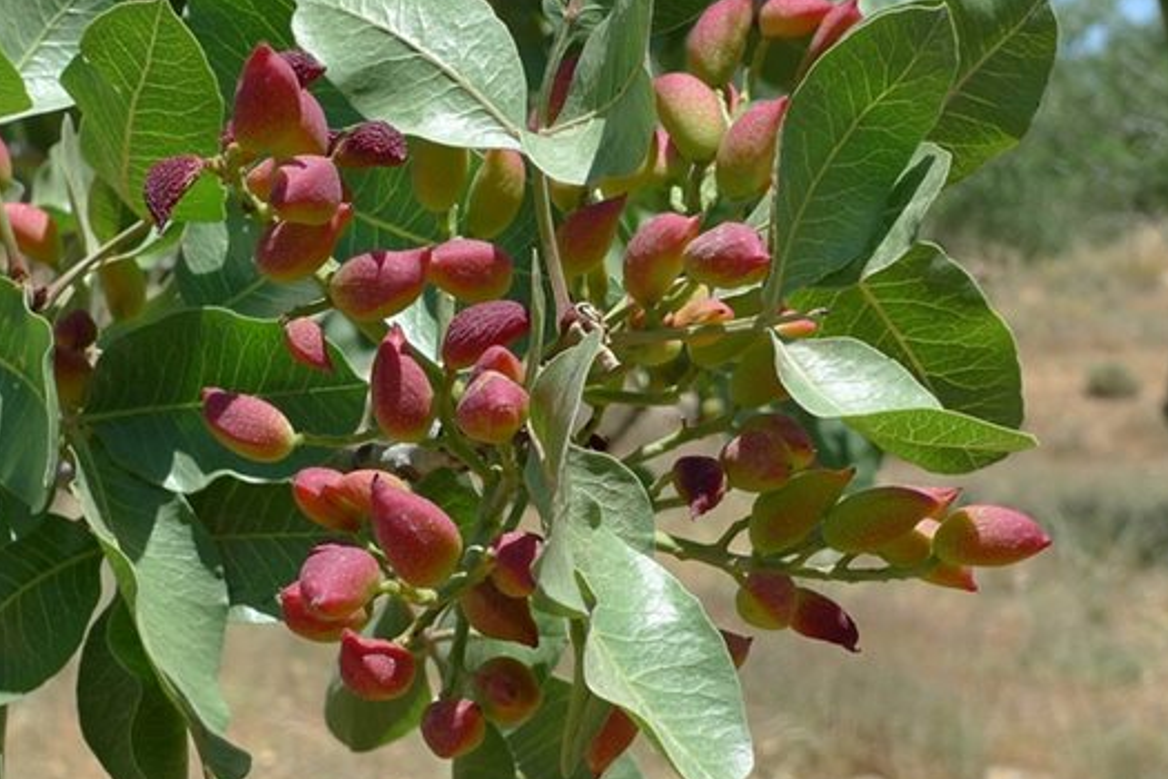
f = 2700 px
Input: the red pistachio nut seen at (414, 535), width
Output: 1.3 centimetres, roughly.
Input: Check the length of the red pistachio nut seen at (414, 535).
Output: 2.1 centimetres or so.
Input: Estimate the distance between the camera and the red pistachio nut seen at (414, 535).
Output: 49.4 centimetres from the camera.
